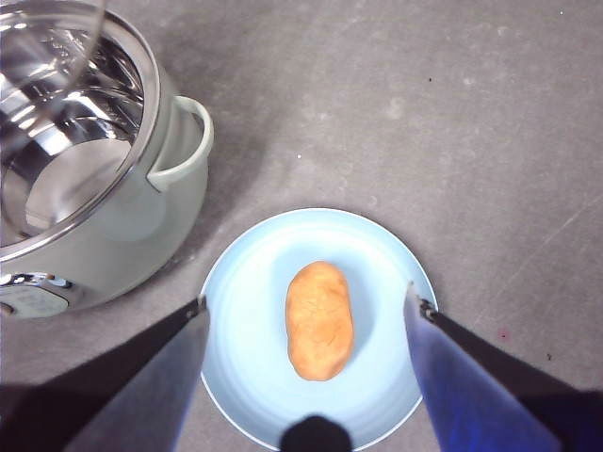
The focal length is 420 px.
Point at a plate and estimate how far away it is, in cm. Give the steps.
Position in the image: (252, 381)
Edge pixels: (318, 208), (318, 414)
Size in pixels = 414 - 208 = 206 px
Physical size ≈ 17.1 cm
Distance = focal length * physical size / size in pixels = 420 * 17.1 / 206 = 34.9 cm
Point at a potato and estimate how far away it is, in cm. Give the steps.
Position in the image: (317, 310)
Edge pixels: (314, 262), (323, 379)
Size in pixels = sqrt((323 - 314)^2 + (379 - 262)^2) = 117 px
Physical size ≈ 8.8 cm
Distance = focal length * physical size / size in pixels = 420 * 8.8 / 117 = 31.6 cm
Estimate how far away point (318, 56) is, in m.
0.485
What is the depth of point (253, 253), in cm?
38.1
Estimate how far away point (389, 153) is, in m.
0.429
